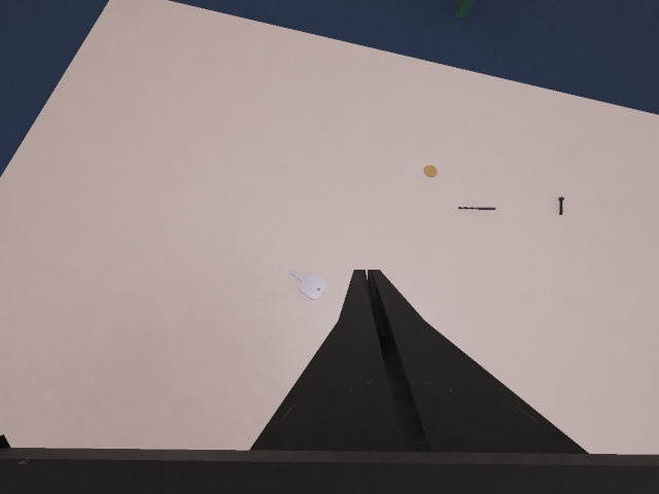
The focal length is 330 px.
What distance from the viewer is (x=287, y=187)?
444 mm

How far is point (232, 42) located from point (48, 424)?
21.42 inches

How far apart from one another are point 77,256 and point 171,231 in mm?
105

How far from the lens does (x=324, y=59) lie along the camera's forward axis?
1.734 feet

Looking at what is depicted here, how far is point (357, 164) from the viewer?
1.539 ft

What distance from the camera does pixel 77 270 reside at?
37.9 cm

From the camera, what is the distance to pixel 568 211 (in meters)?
0.482

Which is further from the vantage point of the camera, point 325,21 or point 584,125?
point 325,21

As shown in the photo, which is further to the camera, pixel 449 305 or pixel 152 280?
pixel 449 305

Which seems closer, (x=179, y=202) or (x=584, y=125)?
(x=179, y=202)

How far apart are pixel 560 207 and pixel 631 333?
0.608 feet

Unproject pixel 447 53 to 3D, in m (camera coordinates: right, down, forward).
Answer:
(0.634, -1.044, 1.787)

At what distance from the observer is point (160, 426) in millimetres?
336

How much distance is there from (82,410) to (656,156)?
861 millimetres

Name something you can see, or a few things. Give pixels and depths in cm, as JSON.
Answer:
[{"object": "coin", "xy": [430, 171], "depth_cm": 47.6}, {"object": "bolt", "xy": [561, 205], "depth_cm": 47.9}, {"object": "key", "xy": [310, 284], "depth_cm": 40.0}]

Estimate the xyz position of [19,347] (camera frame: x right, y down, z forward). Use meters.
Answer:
(-0.323, 0.105, 0.346)

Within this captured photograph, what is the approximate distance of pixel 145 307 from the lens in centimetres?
37.3

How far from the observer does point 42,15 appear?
1.567 metres
